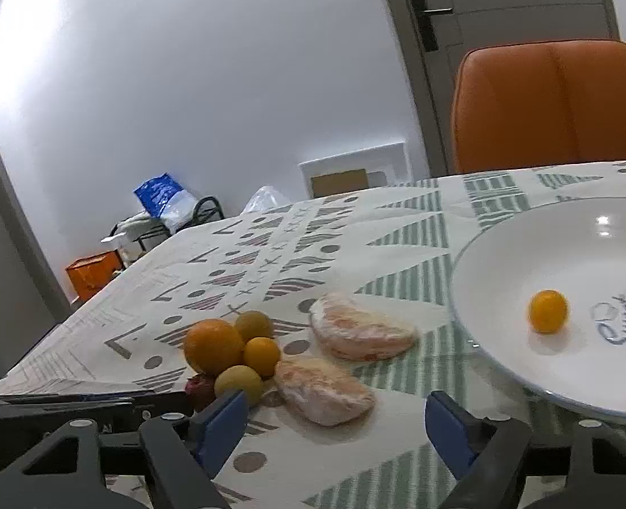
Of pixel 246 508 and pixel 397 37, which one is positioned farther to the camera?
pixel 397 37

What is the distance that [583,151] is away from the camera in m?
0.637

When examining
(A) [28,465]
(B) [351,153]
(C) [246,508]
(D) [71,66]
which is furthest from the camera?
(D) [71,66]

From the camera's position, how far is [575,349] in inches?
7.36

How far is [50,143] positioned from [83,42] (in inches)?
27.03

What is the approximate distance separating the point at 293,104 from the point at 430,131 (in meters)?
0.577

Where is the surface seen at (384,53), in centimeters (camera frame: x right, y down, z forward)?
(26.8, -79.3, 151.0)

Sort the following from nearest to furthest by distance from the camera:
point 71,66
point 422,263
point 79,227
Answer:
1. point 422,263
2. point 71,66
3. point 79,227

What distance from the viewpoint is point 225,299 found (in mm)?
358

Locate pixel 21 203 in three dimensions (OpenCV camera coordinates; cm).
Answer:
(-190.8, -38.0, 228.3)

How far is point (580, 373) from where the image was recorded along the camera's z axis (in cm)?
17.3

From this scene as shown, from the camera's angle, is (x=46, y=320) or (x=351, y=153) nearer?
(x=351, y=153)

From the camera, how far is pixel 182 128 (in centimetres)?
190.5

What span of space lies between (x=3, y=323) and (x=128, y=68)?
1708mm

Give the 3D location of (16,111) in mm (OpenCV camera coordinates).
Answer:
(-1923, -974, 2138)

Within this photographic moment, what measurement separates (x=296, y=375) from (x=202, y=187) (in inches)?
75.60

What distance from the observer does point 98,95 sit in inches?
76.10

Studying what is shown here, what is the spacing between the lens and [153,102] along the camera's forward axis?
1879 mm

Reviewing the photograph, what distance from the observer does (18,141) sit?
2.219m

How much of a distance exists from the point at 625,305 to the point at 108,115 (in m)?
2.318

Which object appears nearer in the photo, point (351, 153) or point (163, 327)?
point (163, 327)

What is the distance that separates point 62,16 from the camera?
1764 mm

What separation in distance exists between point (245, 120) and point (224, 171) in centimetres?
27.5
